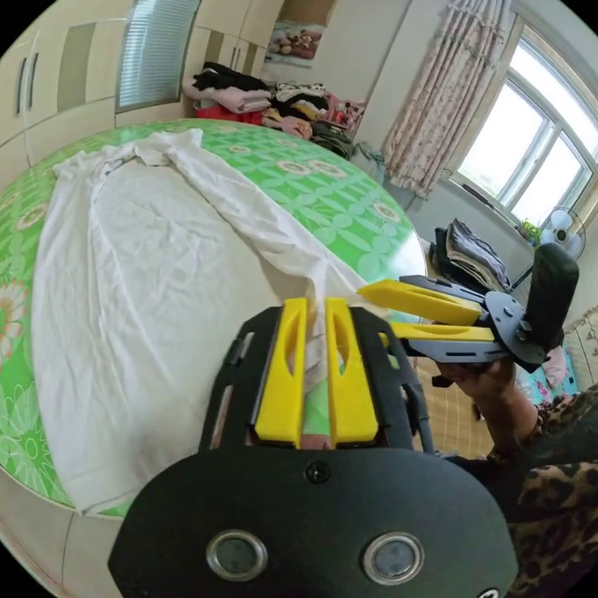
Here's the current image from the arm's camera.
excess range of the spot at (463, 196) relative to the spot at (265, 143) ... 1027 mm
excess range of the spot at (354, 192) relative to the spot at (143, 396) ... 371 mm
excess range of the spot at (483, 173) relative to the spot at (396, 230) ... 1208 mm
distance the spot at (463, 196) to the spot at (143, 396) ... 2508 mm
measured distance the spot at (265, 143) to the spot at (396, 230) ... 505 mm
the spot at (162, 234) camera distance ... 246 mm
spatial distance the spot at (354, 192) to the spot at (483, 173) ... 2450 mm
